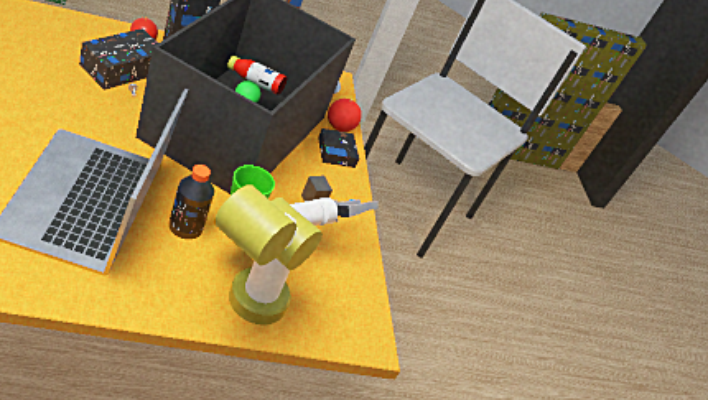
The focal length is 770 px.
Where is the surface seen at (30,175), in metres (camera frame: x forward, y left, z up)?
(1.326, 0.584, 0.046)

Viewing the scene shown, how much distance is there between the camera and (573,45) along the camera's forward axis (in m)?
2.71

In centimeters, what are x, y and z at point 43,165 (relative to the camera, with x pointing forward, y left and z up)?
(135.4, 57.1, 6.5)

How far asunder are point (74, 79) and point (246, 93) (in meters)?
0.36

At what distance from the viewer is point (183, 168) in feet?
4.91

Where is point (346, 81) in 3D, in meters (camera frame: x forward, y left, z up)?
(1.927, 0.023, 0.297)

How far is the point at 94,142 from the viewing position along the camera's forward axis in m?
1.44

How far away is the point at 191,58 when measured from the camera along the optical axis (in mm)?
1548

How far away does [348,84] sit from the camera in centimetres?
191.8

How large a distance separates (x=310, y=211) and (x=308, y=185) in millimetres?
190

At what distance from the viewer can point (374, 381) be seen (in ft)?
8.04

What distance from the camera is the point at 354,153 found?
1.67 meters

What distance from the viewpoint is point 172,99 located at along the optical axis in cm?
142.1

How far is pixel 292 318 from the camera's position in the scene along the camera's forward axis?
52.05 inches
